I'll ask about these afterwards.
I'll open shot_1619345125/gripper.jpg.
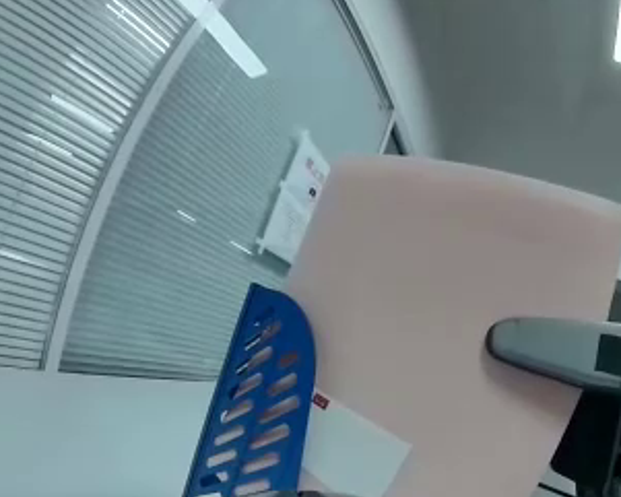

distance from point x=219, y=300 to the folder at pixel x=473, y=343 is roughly 914 mm
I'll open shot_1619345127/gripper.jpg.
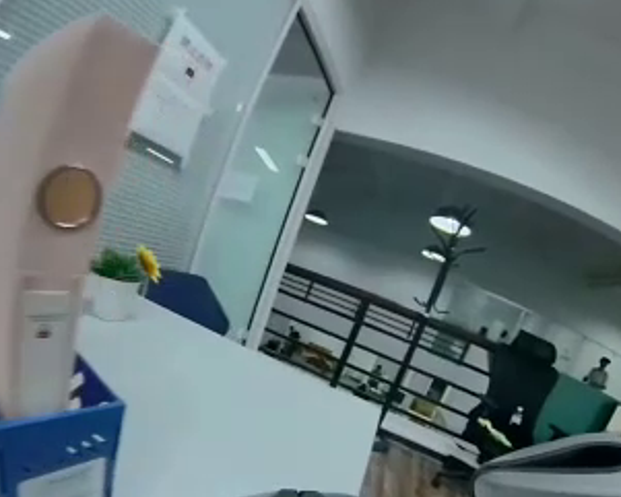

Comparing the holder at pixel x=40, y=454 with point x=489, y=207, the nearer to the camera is the holder at pixel x=40, y=454.
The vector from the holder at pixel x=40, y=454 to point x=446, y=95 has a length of 2916 mm.
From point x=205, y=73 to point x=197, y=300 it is 919 mm.
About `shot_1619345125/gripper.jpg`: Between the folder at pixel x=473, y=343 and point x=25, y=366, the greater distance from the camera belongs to point x=25, y=366.
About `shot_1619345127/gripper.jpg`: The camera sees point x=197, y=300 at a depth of 1227 mm.
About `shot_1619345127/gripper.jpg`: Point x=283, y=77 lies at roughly 1830 mm from the camera.
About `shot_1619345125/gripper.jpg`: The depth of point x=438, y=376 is 175 mm.
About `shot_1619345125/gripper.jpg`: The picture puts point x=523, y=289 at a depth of 177 mm.
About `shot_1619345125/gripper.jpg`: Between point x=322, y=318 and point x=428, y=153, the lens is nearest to point x=322, y=318.
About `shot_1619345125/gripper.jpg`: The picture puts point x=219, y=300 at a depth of 991 mm.
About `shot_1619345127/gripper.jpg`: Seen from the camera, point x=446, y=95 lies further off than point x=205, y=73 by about 1192 mm.
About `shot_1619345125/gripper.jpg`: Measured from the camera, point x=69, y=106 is 579 mm away.
